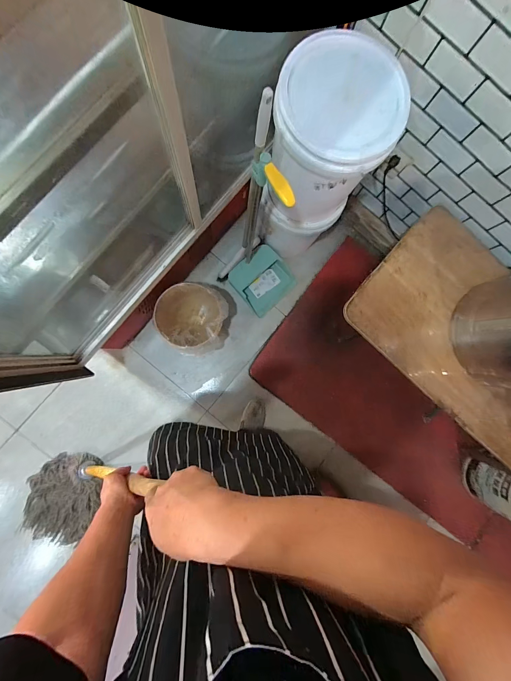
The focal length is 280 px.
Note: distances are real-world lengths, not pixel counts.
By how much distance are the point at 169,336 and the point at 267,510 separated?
3.029 ft

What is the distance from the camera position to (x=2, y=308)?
2.290ft

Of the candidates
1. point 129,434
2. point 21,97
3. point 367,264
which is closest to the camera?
point 21,97

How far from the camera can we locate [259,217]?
121.8cm

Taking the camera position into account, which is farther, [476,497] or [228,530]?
[476,497]

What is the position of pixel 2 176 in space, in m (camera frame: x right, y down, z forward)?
(-0.408, -0.265, 0.450)

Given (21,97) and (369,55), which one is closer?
(21,97)

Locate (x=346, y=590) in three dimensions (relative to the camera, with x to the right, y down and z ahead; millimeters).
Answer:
(76, 210, 234)

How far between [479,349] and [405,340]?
9.26 inches

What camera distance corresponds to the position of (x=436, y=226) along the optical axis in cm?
100.8

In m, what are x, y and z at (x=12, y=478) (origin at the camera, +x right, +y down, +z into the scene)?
(-1.119, 0.636, 1.284)

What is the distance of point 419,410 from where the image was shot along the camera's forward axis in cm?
140.8

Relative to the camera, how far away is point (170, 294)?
1.103 m

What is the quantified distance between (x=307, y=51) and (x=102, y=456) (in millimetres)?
1588

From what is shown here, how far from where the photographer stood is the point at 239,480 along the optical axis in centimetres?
49.1

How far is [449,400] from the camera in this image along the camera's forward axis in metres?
0.994

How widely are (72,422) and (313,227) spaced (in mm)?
1360

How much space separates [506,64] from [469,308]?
62.6cm

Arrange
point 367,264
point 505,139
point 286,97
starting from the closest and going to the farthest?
point 286,97
point 505,139
point 367,264

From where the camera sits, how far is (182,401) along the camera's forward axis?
1.318 metres

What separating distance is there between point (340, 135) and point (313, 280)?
764mm

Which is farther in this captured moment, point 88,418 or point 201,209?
point 88,418

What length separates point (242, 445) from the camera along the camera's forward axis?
68.6 cm
